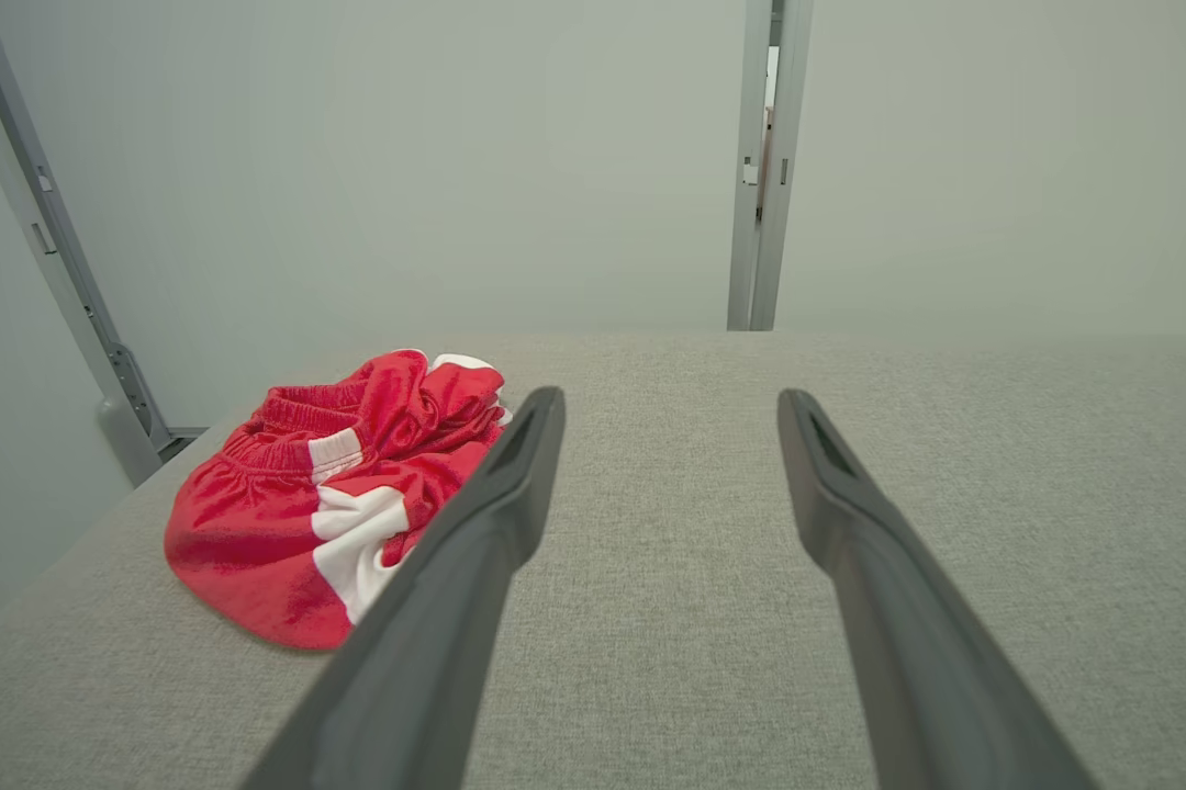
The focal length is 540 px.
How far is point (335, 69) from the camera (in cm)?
68.1
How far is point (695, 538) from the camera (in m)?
0.279
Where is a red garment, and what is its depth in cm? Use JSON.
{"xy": [290, 544], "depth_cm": 23.6}
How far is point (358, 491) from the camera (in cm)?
25.6
